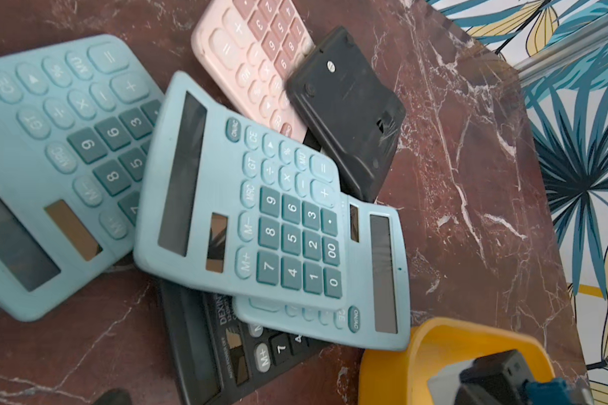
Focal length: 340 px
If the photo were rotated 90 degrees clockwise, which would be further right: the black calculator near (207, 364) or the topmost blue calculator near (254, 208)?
the topmost blue calculator

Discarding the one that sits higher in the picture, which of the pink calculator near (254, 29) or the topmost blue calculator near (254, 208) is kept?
the topmost blue calculator

